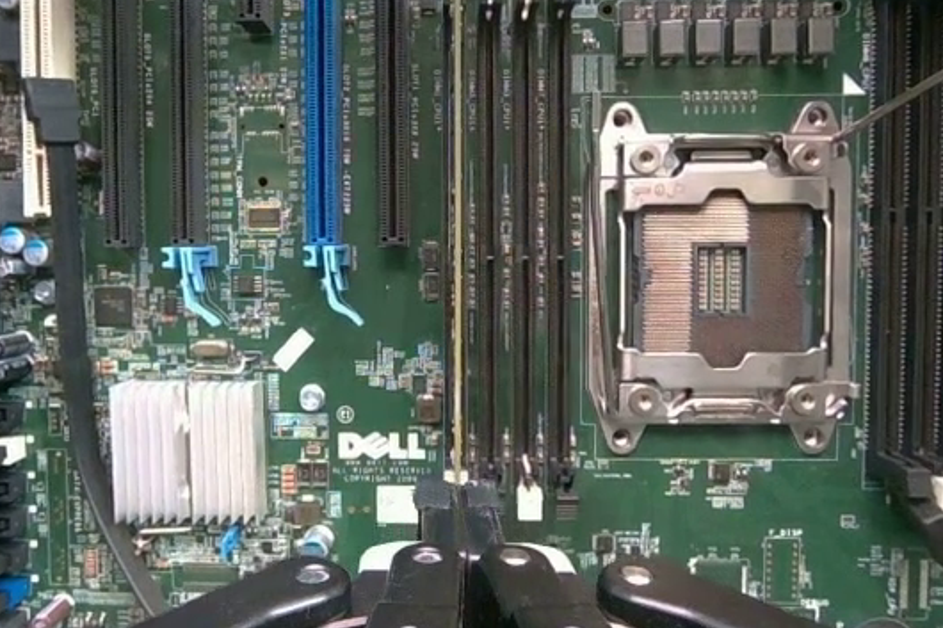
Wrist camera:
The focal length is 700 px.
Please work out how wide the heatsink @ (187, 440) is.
2 inches.
